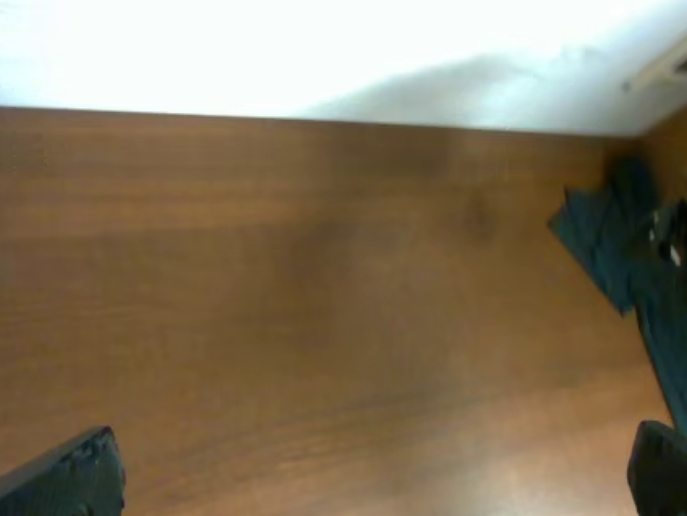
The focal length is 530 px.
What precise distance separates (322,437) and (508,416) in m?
0.254

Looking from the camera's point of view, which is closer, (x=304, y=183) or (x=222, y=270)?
(x=222, y=270)

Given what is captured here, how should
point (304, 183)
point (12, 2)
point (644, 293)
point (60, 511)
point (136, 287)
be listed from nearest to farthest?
point (60, 511) < point (12, 2) < point (136, 287) < point (304, 183) < point (644, 293)

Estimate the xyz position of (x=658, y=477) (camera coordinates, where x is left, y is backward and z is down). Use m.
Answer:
(-0.052, -0.082, 0.036)

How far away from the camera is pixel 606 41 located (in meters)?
0.680

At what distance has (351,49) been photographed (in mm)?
596

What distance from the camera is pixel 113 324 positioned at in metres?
0.529

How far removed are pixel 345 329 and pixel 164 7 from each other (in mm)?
376

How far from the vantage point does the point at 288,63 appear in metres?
0.598

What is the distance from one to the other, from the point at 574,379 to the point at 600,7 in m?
0.489

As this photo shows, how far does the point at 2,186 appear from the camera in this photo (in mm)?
540

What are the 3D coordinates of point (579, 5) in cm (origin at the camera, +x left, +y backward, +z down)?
(-27.9, -60.2, -29.8)

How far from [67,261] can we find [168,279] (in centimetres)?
9.6

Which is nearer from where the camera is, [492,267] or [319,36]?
[319,36]

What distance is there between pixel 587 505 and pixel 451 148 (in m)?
0.538

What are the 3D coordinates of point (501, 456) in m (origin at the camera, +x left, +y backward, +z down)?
(-0.196, -0.632, 0.246)

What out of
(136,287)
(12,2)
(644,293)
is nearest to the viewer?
(12,2)

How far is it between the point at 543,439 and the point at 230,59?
597 millimetres

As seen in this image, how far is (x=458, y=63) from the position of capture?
0.662 meters

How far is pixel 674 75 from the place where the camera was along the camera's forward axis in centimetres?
80.7

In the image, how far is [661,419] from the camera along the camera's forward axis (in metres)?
0.761

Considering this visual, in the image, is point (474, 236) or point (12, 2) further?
point (474, 236)

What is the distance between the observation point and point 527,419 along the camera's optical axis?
66.8 centimetres
